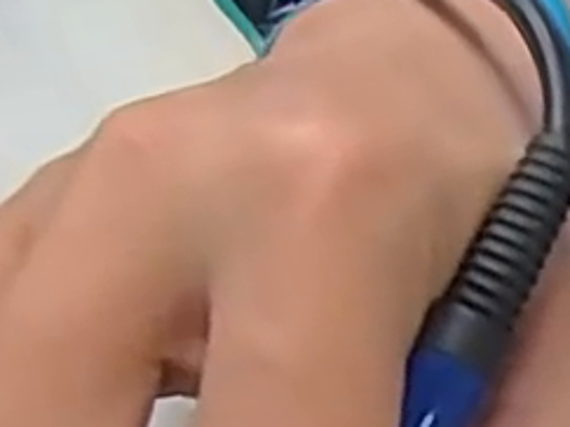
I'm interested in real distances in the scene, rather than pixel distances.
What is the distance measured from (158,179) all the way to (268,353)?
0.03 m

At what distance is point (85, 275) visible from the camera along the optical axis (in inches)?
6.43

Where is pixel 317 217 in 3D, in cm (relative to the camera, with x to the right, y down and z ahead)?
(0.4, 0.0, 15.5)

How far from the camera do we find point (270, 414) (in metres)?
0.15

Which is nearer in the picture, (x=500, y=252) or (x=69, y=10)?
(x=500, y=252)

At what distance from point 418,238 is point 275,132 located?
2.2cm

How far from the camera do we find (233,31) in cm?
40.6

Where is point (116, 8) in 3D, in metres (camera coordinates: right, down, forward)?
(-0.051, -0.062, 0.402)

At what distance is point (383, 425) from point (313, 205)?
0.03 m

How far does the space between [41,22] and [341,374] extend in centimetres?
27.0

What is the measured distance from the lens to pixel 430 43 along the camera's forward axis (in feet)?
0.71

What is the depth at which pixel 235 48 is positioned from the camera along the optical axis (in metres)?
0.41

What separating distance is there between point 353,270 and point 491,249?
26 mm

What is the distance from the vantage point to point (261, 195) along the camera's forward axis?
0.16 meters

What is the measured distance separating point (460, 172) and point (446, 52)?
45 mm

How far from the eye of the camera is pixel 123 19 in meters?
0.40

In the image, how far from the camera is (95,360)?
0.16 metres

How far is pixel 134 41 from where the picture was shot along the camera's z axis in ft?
1.32

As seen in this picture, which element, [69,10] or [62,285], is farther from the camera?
[69,10]

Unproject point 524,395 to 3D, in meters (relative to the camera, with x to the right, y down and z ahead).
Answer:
(0.031, 0.023, 0.177)
